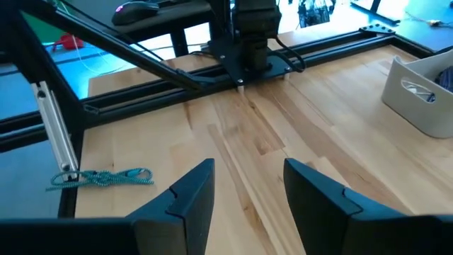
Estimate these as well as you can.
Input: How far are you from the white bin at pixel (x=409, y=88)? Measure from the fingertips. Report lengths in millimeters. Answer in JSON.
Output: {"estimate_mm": 382}
